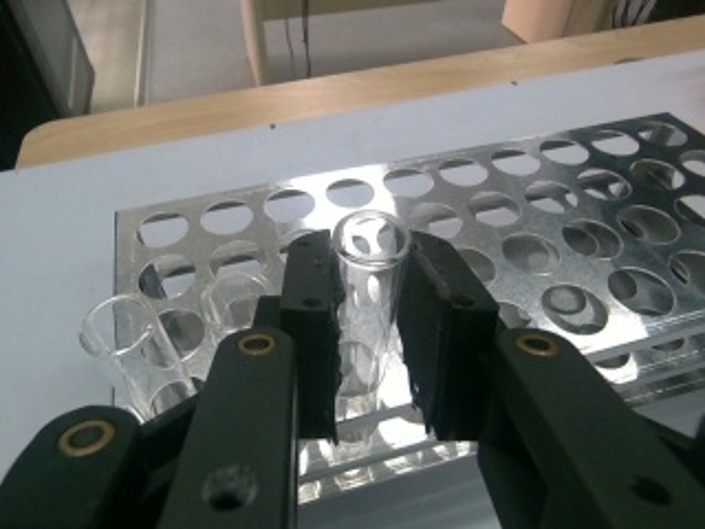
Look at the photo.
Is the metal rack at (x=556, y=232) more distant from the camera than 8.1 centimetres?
yes
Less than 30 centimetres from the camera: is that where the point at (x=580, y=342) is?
yes
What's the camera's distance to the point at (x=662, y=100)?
37.7 centimetres
